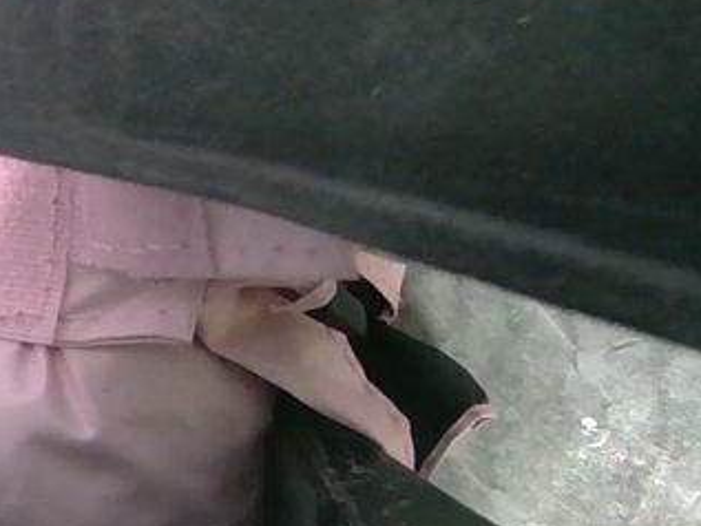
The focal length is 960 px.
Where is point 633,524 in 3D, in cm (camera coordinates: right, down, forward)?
(4.3, 4.1, 16.0)

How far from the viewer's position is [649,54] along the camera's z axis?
5.0cm

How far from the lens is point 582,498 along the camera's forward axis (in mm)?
159

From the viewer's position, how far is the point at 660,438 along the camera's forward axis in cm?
15.8

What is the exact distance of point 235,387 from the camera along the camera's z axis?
0.322 ft

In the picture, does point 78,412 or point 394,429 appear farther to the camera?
point 394,429

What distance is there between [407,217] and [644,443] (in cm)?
11.4

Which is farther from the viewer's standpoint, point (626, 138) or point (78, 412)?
point (78, 412)

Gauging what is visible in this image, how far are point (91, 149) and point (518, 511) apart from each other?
0.113m

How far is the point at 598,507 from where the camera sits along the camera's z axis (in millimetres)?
159

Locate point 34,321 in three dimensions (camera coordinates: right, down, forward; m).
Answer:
(-0.031, 0.006, 0.089)

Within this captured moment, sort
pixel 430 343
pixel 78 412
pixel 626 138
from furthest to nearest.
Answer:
pixel 430 343 > pixel 78 412 > pixel 626 138

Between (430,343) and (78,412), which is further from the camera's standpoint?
(430,343)

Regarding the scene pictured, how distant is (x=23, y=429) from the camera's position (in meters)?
0.089

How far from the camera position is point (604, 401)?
156 mm

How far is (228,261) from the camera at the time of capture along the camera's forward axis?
0.304 ft

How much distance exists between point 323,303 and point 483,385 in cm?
5.9

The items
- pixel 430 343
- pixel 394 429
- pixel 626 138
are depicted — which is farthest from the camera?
pixel 430 343

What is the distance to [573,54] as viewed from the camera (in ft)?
0.172

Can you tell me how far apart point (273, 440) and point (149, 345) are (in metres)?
0.026

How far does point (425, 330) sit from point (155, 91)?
0.096 m

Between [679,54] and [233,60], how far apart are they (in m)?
0.026

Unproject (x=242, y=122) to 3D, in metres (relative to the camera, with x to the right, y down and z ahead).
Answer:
(-0.007, -0.009, 0.062)
